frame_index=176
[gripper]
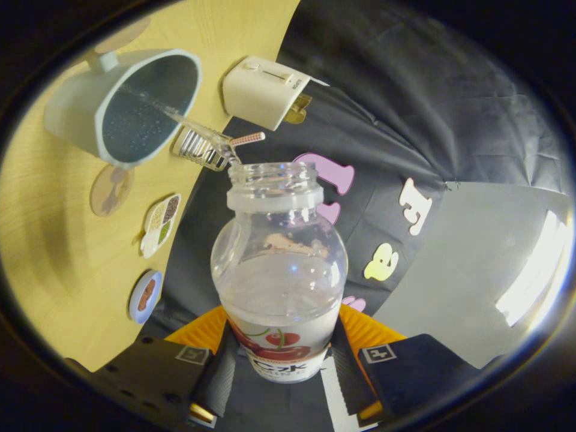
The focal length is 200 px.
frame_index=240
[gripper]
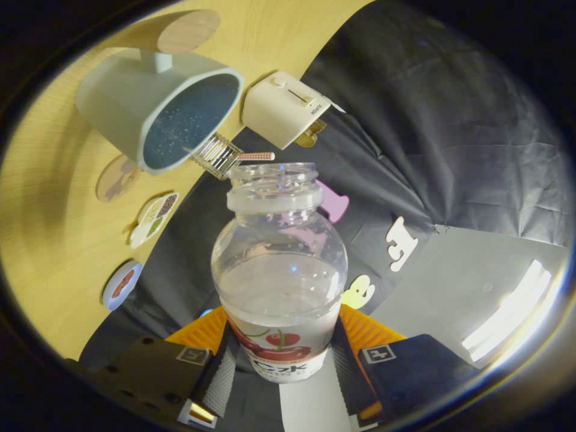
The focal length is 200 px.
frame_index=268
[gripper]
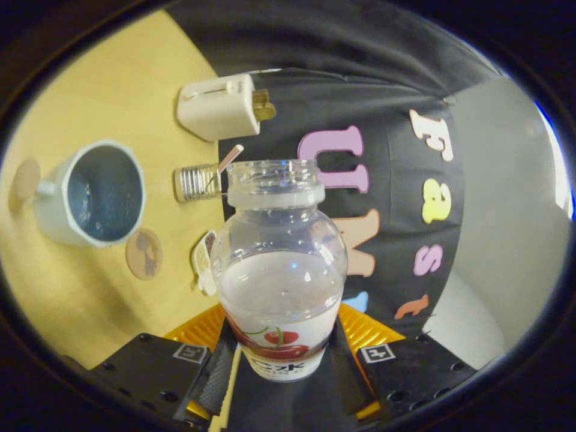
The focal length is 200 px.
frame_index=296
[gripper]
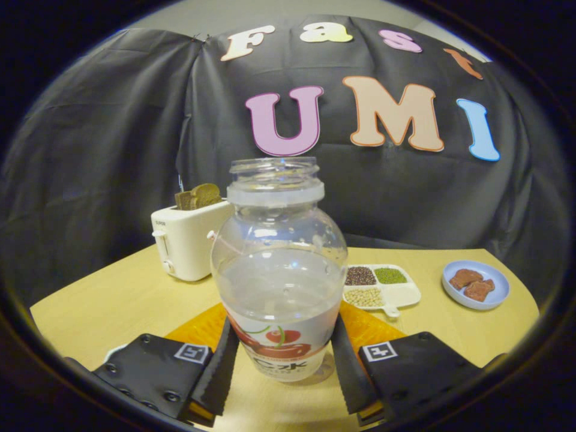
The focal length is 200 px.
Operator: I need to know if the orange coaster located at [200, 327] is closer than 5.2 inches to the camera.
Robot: yes
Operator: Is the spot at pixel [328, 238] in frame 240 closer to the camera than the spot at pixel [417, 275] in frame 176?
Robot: yes
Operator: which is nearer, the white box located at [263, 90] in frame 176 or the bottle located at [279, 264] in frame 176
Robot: the bottle
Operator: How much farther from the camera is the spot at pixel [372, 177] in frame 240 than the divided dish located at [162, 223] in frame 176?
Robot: 24.7 inches
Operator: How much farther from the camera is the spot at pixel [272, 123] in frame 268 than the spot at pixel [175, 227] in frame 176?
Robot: 9.6 inches
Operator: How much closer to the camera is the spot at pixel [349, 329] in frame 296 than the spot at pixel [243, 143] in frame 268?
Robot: 25.5 inches
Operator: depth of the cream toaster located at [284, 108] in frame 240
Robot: about 13.1 inches
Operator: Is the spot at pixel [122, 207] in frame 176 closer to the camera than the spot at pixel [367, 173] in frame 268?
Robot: yes
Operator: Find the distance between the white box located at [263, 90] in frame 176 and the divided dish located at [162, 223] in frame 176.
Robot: about 13.9 inches
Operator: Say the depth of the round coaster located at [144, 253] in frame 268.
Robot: about 8.6 inches
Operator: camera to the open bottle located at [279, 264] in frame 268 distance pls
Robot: about 3.1 inches
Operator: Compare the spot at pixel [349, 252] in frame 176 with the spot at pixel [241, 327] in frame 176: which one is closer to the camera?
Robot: the spot at pixel [241, 327] in frame 176
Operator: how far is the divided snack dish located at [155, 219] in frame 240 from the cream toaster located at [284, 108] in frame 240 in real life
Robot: about 14.3 inches
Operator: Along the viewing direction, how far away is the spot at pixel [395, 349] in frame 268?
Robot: about 2.3 inches
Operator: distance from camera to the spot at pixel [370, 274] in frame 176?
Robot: about 39.7 inches
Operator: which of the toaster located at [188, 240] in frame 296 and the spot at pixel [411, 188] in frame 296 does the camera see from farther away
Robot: the spot at pixel [411, 188] in frame 296
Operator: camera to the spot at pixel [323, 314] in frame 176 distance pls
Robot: about 3.2 inches
